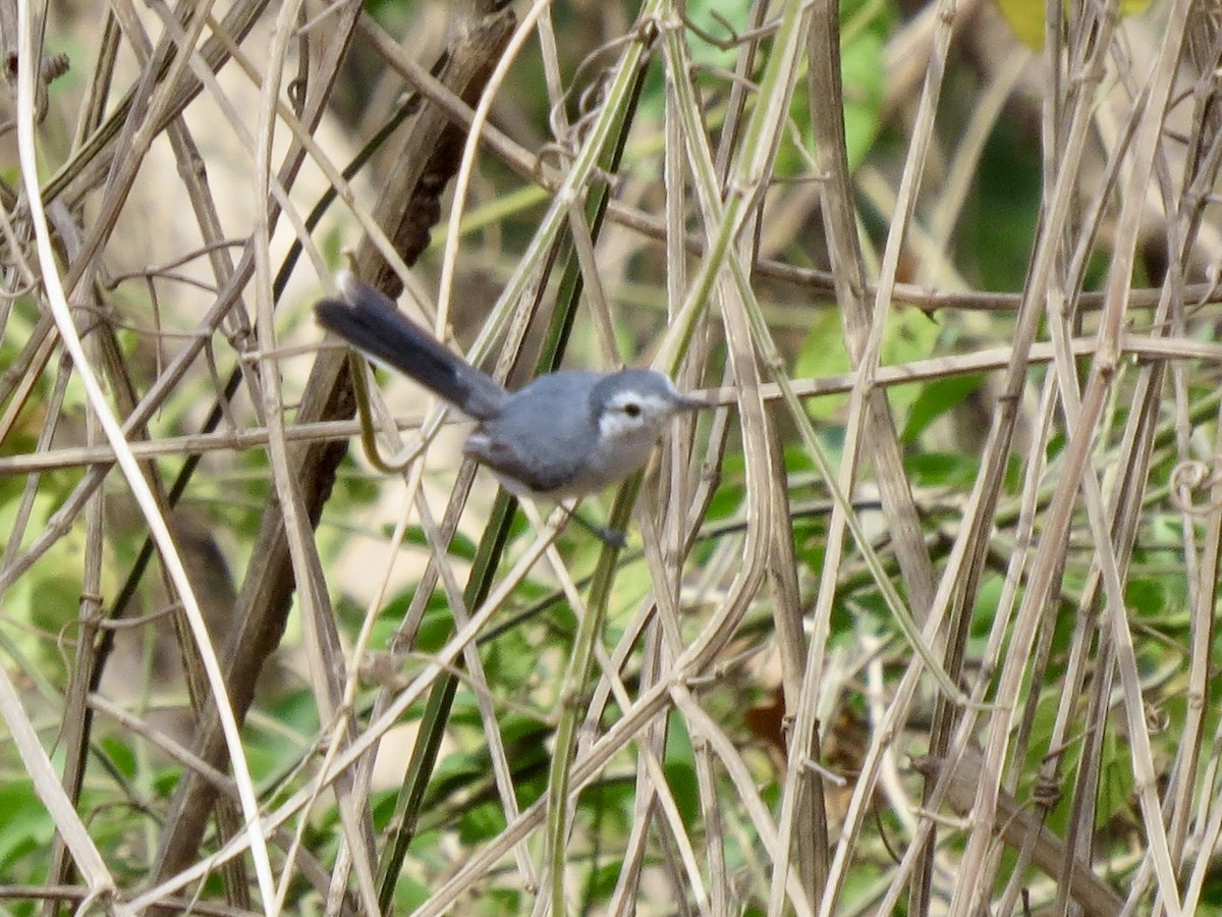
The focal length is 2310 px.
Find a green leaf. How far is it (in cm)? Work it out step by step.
Position in the image: (937, 402)
Endpoints: (903, 432), (982, 375)
Size in the image = sqrt((982 - 903)^2 + (432 - 375)^2) = 97 px
Actual size: about 2.9 cm
Distance = focal length * actual size / size in the image = 2310 * 2.9 / 97 = 69.1 cm
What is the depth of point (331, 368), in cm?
61.9
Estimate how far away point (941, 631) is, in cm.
50.8
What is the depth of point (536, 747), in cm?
72.0
